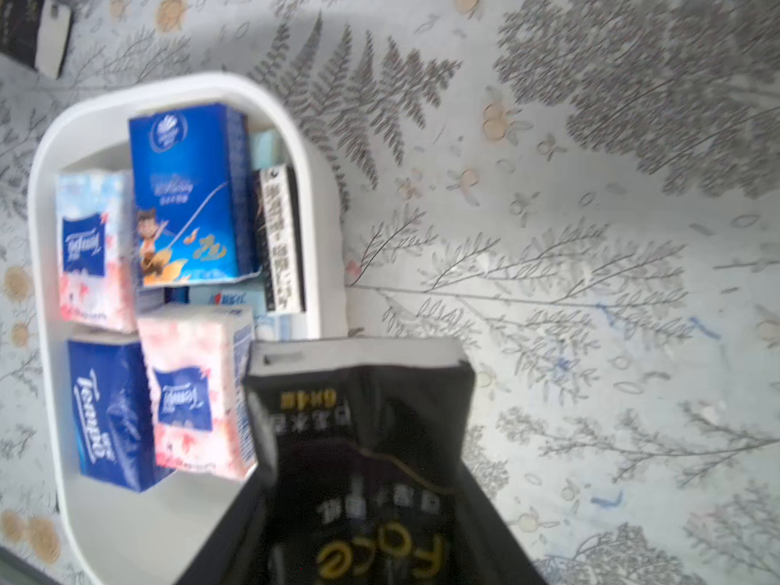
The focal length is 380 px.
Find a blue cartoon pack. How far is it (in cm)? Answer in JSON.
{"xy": [191, 143], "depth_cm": 16.6}
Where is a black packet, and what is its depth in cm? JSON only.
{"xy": [22, 21], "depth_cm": 24.6}
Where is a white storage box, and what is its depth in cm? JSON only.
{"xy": [138, 536], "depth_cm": 21.8}
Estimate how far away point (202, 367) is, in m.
0.17
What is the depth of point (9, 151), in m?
0.29
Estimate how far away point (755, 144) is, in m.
0.15
